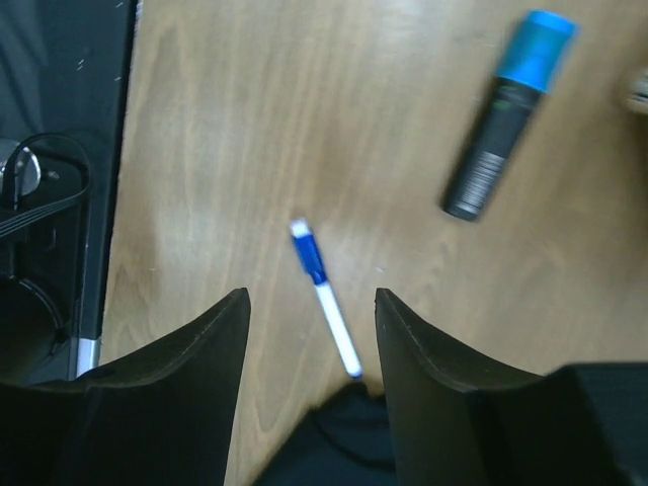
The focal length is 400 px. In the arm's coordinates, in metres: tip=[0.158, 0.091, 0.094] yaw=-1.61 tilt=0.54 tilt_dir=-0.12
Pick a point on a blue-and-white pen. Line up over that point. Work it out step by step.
Blue-and-white pen: pixel (302, 235)
Where the gripper would land: (309, 236)
Gap right in the image ≈ -0.004 m
Gap up in the image ≈ 0.001 m
Image right, in the arm's axes = (cos(yaw), sin(yaw)) = (cos(-1.61), sin(-1.61)) = (-0.039, -0.999)
Image up, in the arm's axes = (-sin(yaw), cos(yaw)) = (0.999, -0.039)
Move = gap right * image right + gap up * image up = -0.004 * (-0.039, -0.999) + 0.001 * (0.999, -0.039) = (0.001, 0.004) m
New position = tip + move = (0.158, 0.091) + (0.001, 0.004) = (0.159, 0.095) m
Distance to move = sqrt(0.001^2 + 0.004^2) = 0.004 m
Lined up before the move (within 0.02 m)? 0.004 < 0.02, so yes
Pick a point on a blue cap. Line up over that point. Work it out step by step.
Blue cap: pixel (543, 37)
Where the gripper would land: (309, 236)
Gap right in the image ≈ 0.112 m
Gap up in the image ≈ 0.097 m
Image right, in the arm's axes = (cos(yaw), sin(yaw)) = (cos(-1.61), sin(-1.61)) = (-0.039, -0.999)
Image up, in the arm's axes = (-sin(yaw), cos(yaw)) = (0.999, -0.039)
Move = gap right * image right + gap up * image up = 0.112 * (-0.039, -0.999) + 0.097 * (0.999, -0.039) = (0.093, -0.116) m
New position = tip + move = (0.158, 0.091) + (0.093, -0.116) = (0.251, -0.025) m
Distance to move = sqrt(0.093^2 + (-0.116)^2) = 0.149 m
Lined up before the move (within 0.02 m)? 0.149 >= 0.02, so no
